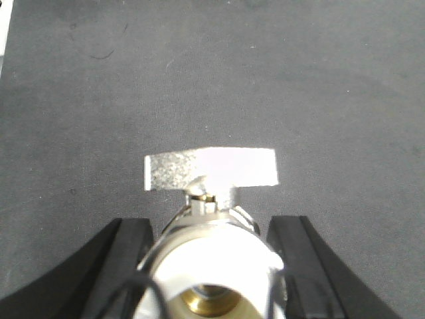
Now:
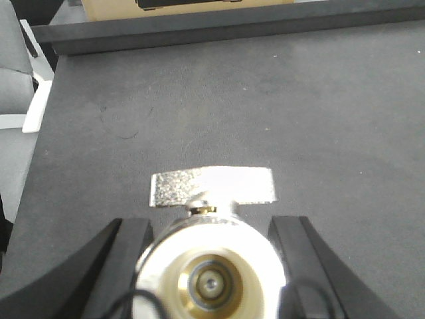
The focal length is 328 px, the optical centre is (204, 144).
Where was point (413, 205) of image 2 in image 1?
[397, 122]
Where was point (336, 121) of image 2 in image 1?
[325, 38]
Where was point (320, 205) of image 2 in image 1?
[304, 124]
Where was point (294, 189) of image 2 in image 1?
[279, 108]
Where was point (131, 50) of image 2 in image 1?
out of view
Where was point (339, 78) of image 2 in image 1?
out of view
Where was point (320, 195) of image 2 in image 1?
[305, 114]
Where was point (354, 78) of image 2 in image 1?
out of view
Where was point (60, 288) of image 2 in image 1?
on the gripper
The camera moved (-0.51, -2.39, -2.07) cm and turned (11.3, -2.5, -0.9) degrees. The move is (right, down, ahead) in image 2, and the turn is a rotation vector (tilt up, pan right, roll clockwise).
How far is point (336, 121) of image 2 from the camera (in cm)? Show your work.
Match in image 1: (325, 38)
Lens distortion: small
With the camera's turn undone = (325, 38) rotated by (-11.3, 2.5, 0.9) degrees = (337, 107)
Disparity in y = 107 - 121 = -14 px
Pixels from centre = 107 - 144 = -37 px
Depth = (focal length * move down - pixels from centre * move ahead) / disparity = (328 * (-2.39) - (-37) * (-2.07)) / (-14) = (-783.92 - 76.59) / (-14) = -860.51 / (-14) = 61.5 cm
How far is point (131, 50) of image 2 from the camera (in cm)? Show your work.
Match in image 1: out of view, so can't triangulate
Depth ~ 77.6 cm
